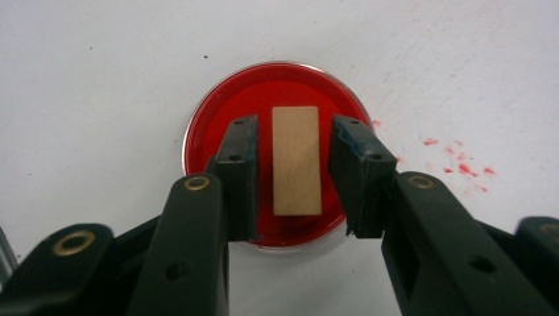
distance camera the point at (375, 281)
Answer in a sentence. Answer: The image puts the point at (375, 281) at a depth of 11.8 centimeters.
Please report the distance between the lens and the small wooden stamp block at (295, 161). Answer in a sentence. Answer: From the lens, the small wooden stamp block at (295, 161) is about 9.8 centimeters away.
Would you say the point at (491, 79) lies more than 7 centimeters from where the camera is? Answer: Yes
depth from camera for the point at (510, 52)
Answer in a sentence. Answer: The point at (510, 52) appears at a camera distance of 13.3 centimeters.
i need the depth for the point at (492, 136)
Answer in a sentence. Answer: The point at (492, 136) lies at roughly 12.7 centimeters from the camera.
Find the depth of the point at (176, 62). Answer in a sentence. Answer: The distance from the camera to the point at (176, 62) is 14.2 centimeters.
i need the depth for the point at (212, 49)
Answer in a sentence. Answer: The scene depth at the point at (212, 49) is 14.2 centimeters.
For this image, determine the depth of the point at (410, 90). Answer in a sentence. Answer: From where the picture was taken, the point at (410, 90) is about 13.2 centimeters away.
